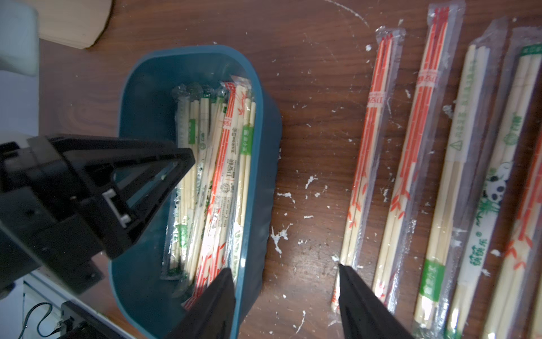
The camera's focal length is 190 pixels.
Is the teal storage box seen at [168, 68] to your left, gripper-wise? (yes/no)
Yes

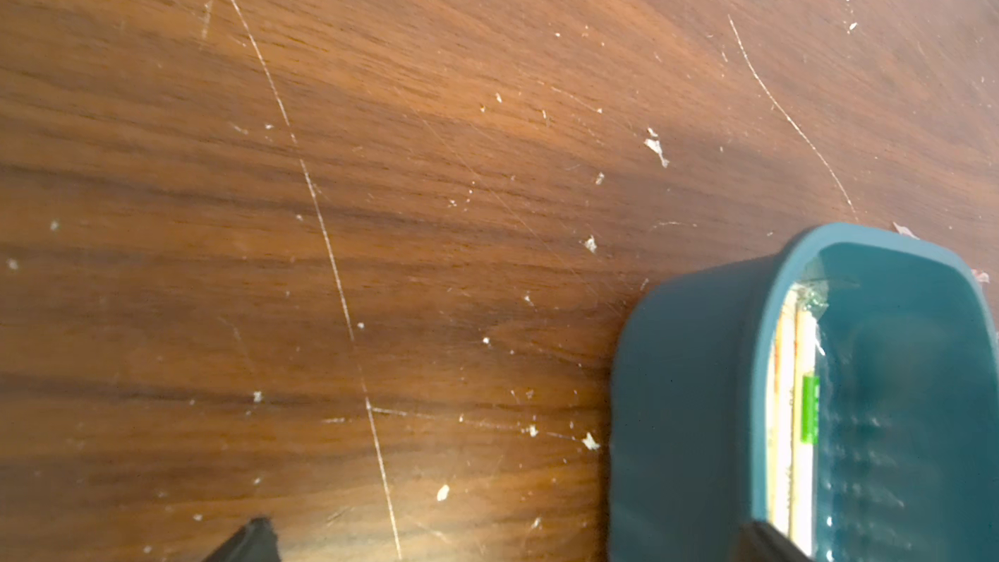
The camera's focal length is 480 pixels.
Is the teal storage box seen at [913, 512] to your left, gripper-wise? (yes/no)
No

